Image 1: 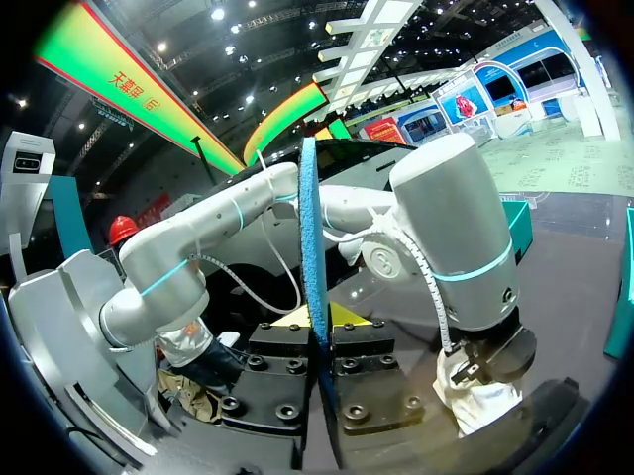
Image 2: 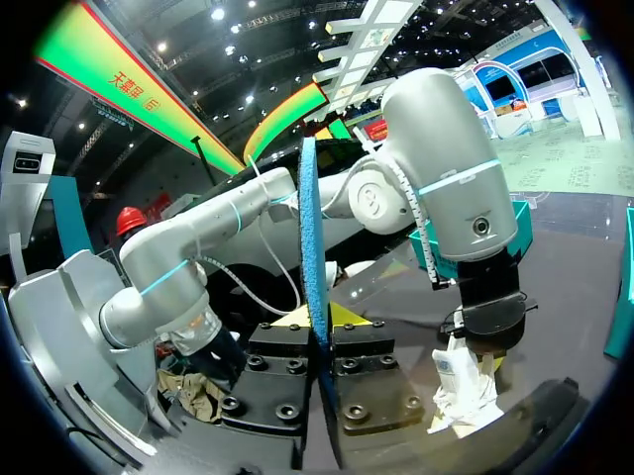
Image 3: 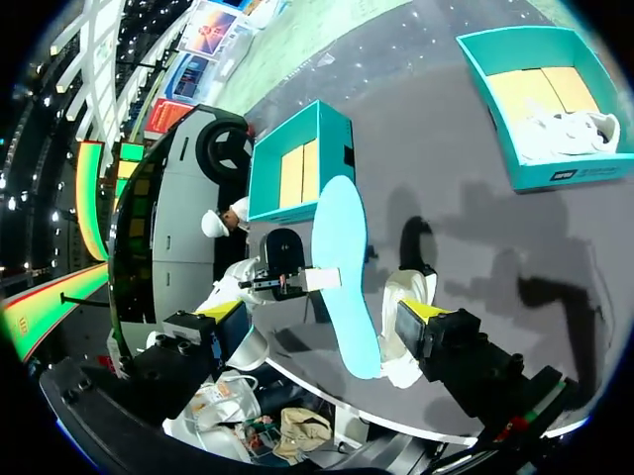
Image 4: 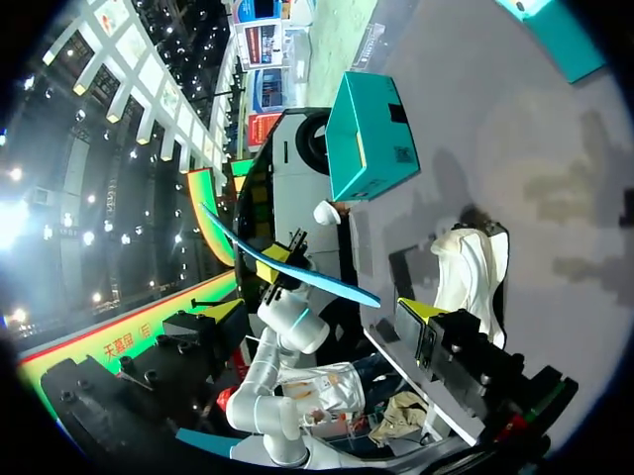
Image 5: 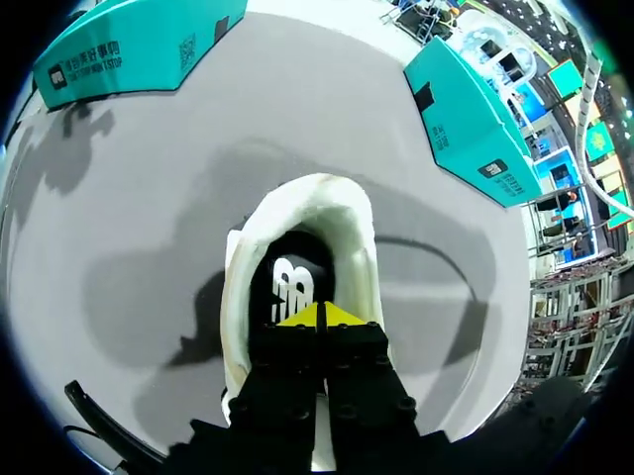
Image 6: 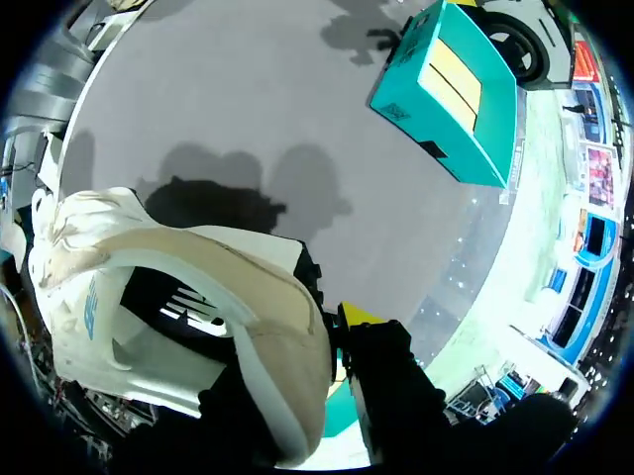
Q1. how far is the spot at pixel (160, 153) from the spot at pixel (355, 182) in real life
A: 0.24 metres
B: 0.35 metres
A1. B

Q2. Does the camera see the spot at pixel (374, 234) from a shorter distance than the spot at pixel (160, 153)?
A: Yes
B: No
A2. B

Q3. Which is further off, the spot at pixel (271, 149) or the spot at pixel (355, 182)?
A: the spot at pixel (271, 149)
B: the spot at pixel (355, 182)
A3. B

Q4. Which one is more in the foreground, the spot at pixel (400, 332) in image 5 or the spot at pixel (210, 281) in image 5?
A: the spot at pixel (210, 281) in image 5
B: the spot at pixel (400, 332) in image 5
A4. A

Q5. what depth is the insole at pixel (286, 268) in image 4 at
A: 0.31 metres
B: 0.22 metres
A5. B

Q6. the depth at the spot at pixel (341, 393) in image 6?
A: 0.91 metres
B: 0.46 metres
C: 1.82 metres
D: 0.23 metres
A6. B

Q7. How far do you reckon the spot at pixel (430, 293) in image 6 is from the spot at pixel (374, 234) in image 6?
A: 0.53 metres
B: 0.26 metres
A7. B

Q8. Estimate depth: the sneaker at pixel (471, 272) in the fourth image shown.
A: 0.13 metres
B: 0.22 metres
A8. B

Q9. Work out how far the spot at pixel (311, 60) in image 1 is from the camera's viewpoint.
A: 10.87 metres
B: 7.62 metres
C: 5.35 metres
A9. C

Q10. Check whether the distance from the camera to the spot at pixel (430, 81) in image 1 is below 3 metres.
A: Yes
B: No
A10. B

